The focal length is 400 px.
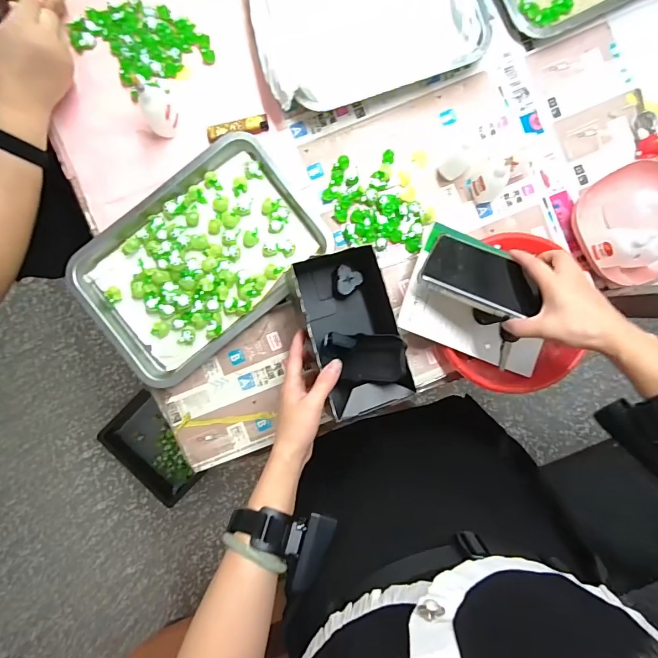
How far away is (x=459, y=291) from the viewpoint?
1.491 feet

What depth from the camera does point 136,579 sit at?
1.42 meters

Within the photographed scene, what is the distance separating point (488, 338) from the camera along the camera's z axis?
522 millimetres

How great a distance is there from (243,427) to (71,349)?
3.651 feet

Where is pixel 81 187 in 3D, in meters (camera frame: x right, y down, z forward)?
(-0.335, -0.192, 0.545)

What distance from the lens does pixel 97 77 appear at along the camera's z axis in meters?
0.54

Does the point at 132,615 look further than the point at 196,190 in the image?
Yes

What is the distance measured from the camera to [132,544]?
1.41m

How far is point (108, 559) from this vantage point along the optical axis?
1423mm

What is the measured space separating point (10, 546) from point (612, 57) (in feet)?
7.05

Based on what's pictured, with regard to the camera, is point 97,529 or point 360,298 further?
point 97,529

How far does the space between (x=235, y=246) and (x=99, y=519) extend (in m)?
1.35

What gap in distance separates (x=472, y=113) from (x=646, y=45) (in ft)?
0.81

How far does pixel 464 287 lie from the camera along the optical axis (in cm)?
45.9

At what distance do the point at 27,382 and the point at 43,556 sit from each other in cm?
62.9

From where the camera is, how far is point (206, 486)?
139.2 cm

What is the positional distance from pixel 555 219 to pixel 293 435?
445mm

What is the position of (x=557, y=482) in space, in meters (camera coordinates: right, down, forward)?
(0.574, 0.387, 1.011)

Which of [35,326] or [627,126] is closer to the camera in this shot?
[627,126]

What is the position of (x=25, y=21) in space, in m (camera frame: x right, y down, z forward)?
(-0.335, -0.339, 0.443)

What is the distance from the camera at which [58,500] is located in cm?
139.7
